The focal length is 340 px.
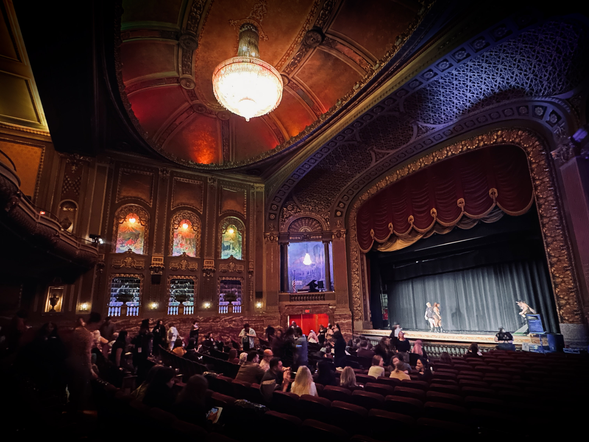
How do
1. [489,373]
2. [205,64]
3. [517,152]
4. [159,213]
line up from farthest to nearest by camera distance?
1. [159,213]
2. [205,64]
3. [517,152]
4. [489,373]

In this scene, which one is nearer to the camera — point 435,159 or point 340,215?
point 435,159

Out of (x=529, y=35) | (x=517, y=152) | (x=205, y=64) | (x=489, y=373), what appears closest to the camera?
(x=489, y=373)

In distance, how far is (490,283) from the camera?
14.8 metres

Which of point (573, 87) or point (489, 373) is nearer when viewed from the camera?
point (489, 373)

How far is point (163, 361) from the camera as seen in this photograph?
8.08 meters

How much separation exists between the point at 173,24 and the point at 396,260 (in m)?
13.4

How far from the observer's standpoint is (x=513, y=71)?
9498 millimetres

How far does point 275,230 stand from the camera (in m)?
17.3

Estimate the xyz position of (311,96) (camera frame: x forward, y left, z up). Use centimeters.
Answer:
(1387, -70, 503)

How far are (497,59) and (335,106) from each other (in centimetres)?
523

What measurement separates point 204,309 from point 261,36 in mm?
11170

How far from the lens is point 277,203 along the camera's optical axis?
17.5 meters

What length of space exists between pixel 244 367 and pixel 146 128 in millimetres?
13120

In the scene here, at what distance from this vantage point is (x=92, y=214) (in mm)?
13968

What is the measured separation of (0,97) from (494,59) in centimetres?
1542

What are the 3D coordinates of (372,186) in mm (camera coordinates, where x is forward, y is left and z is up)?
(16156, -3668, 1640)

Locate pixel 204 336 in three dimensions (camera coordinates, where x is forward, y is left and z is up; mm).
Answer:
(13266, 3452, -4448)

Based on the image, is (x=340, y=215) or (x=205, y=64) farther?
(x=340, y=215)

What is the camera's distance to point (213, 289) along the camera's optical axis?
51.5 feet

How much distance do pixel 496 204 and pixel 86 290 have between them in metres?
15.2

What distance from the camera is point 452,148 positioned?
42.2 ft

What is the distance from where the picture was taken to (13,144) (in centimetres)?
1309
